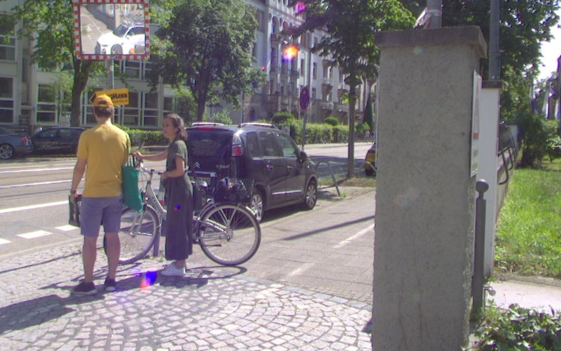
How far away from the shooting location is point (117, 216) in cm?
492

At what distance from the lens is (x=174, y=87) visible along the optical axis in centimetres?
4075

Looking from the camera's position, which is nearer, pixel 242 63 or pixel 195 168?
pixel 195 168

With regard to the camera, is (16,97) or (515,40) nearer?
(515,40)

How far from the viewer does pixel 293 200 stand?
10.5 m

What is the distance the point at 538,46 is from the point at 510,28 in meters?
1.79

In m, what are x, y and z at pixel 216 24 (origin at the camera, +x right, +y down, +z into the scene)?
(-4.72, -10.63, 38.48)

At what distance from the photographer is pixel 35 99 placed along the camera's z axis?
35.7m

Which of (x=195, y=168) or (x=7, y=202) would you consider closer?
(x=195, y=168)

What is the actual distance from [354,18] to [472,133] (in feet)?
43.4

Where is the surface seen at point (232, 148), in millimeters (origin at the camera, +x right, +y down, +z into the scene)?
(-785, -415, 8565)

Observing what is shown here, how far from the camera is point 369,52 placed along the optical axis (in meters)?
16.9

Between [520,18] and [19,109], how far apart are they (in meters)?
28.4

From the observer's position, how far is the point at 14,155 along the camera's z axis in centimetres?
2308

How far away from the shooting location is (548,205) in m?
10.4

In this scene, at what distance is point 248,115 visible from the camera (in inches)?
2318

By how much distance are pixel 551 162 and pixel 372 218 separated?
73.4 feet

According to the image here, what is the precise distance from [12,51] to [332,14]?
2446cm

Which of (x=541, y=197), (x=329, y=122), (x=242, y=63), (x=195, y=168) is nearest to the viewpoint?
(x=195, y=168)

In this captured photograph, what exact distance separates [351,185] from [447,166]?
43.3 ft

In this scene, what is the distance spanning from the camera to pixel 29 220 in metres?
8.48

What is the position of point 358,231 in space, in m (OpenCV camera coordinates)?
(1.18, 0.82, 8.62)

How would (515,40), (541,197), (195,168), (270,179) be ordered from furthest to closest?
(515,40) → (541,197) → (270,179) → (195,168)
